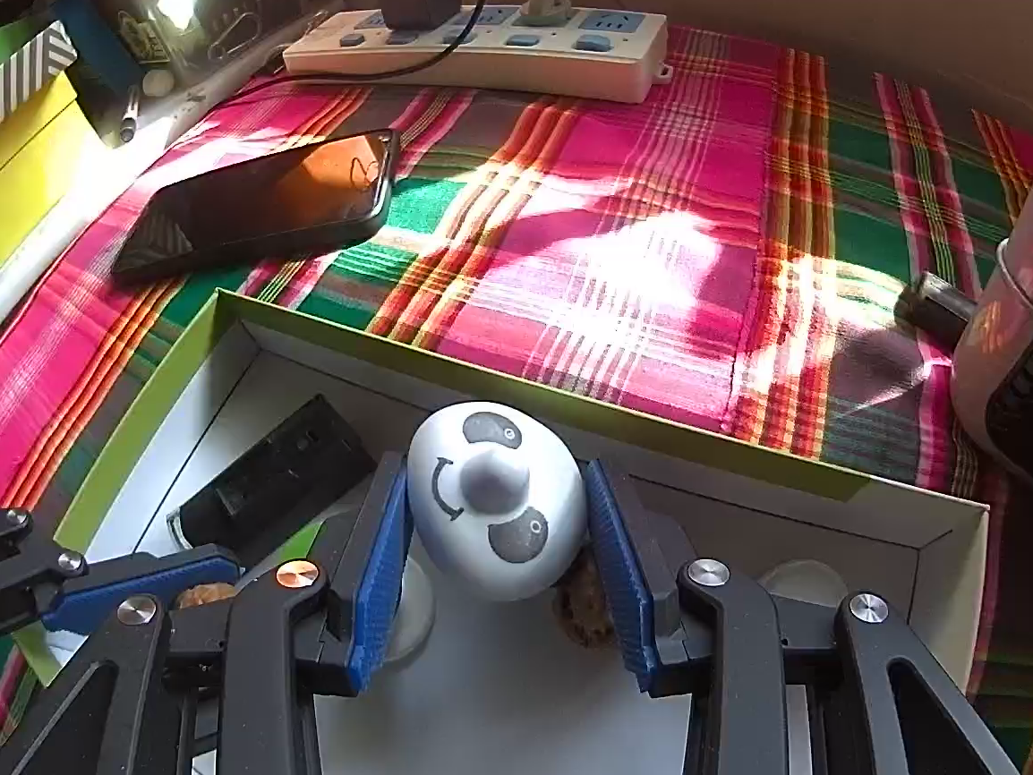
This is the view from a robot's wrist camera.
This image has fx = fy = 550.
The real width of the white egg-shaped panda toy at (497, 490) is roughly 35 millimeters.
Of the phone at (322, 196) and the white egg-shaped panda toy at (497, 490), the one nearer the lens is the white egg-shaped panda toy.
